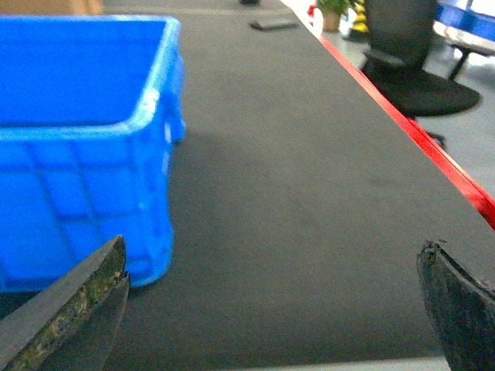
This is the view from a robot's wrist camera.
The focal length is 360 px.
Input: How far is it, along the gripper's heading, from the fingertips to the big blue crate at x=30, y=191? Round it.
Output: 0.13m.
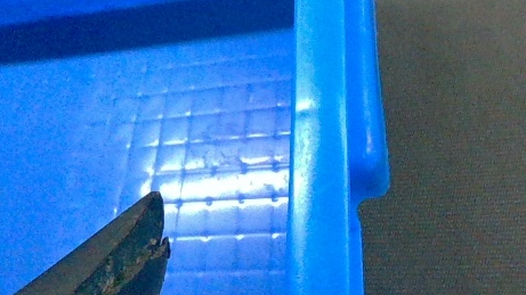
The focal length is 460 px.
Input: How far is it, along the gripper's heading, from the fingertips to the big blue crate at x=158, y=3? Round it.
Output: 0.28m.
